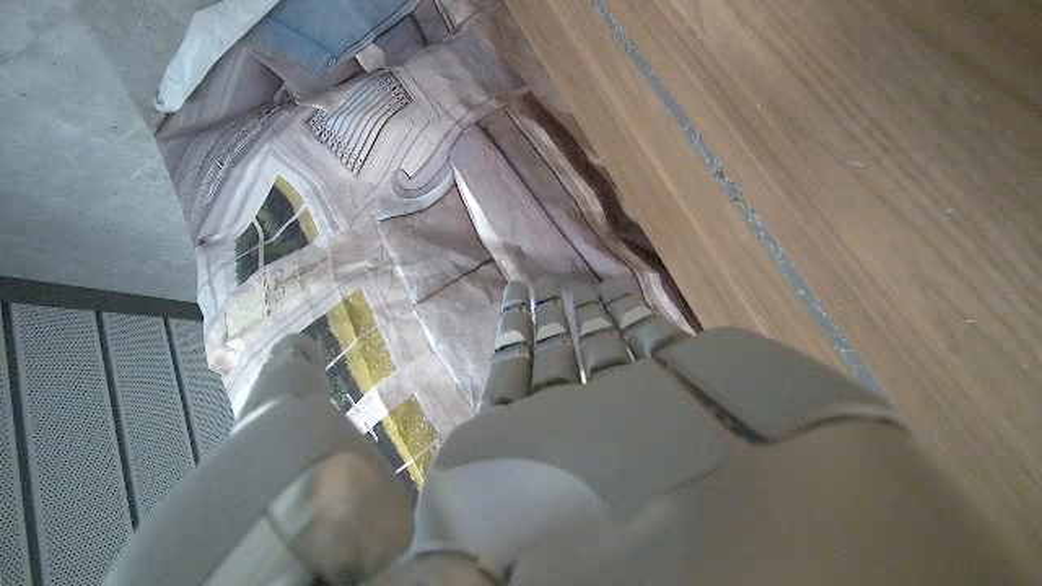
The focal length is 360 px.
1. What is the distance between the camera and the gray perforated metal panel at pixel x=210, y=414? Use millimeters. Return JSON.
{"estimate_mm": 1381}
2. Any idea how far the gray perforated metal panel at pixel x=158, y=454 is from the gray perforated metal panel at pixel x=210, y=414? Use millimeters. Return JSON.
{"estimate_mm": 202}
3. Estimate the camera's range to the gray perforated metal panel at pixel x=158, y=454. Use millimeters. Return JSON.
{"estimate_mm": 1193}
